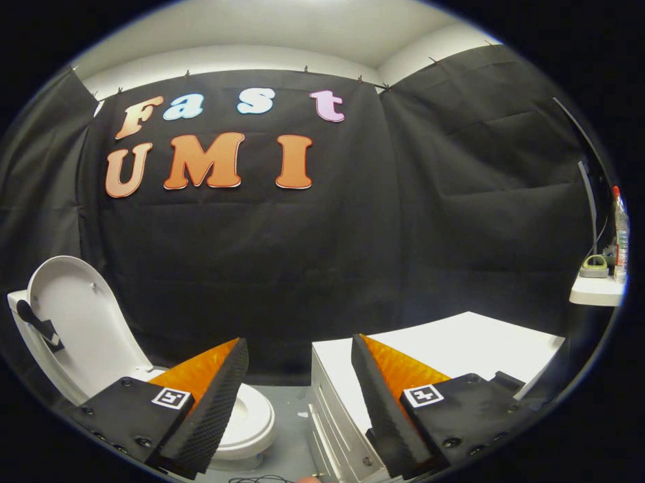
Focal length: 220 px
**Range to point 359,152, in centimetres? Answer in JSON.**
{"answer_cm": 115.5}

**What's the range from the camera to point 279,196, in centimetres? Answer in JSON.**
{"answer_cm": 108.0}

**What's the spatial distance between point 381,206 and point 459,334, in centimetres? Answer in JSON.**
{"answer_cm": 88.8}

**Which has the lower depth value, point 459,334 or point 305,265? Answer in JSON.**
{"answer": "point 459,334"}

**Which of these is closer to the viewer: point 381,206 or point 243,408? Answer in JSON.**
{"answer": "point 243,408"}

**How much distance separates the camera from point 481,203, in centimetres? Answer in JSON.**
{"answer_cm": 78.0}

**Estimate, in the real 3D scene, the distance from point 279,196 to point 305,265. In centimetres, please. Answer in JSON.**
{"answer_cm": 42.1}

